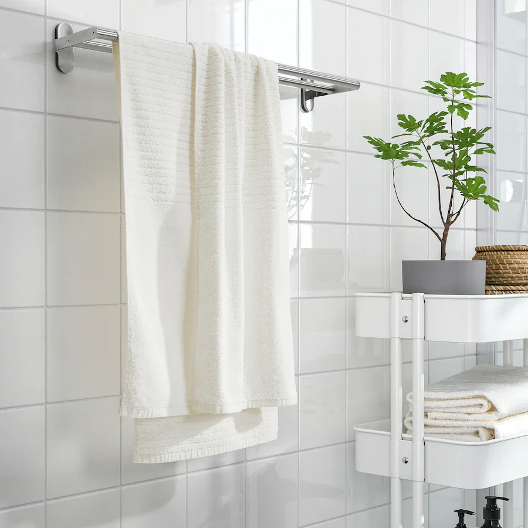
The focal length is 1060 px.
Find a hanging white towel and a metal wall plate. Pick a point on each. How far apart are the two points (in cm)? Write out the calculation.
Hanging white towel: at (202, 249), depth ~ 193.0 cm
Metal wall plate: at (66, 52), depth ~ 193.3 cm
Offset in the image plane ~ 43.7 cm
Depth offset = 193.3 - 193.0 = 0.3 cm
Total distance = sqrt(offset in the image plane**2 + depth offset**2) = sqrt(43.7**2 + 0.3**2) = 43.7 cm
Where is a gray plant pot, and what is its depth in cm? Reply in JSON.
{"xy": [444, 277], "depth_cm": 221.1}
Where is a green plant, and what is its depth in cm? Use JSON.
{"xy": [446, 144], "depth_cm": 229.9}
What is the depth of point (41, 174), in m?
1.934
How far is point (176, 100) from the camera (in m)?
1.936
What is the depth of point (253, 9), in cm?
224.2
